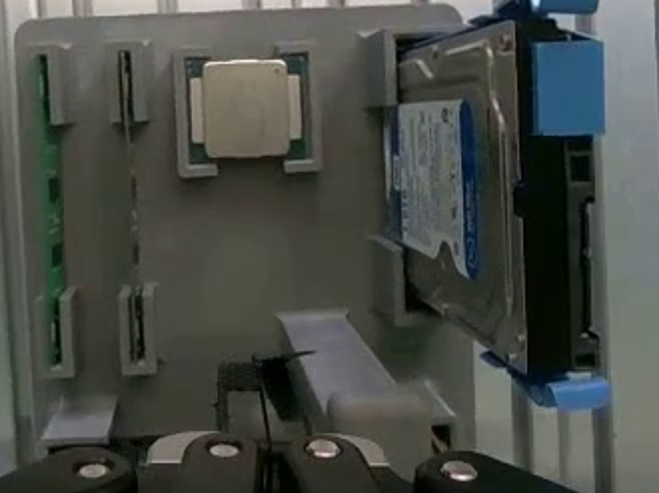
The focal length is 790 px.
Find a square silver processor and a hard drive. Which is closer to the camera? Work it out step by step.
Square silver processor: pixel (244, 112), depth ≈ 35.1 cm
Hard drive: pixel (496, 118), depth ≈ 23.1 cm
Comparison: 23.1 < 35.1
Closer: hard drive
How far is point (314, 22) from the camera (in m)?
0.37
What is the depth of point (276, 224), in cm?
36.6
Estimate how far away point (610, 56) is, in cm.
37.9
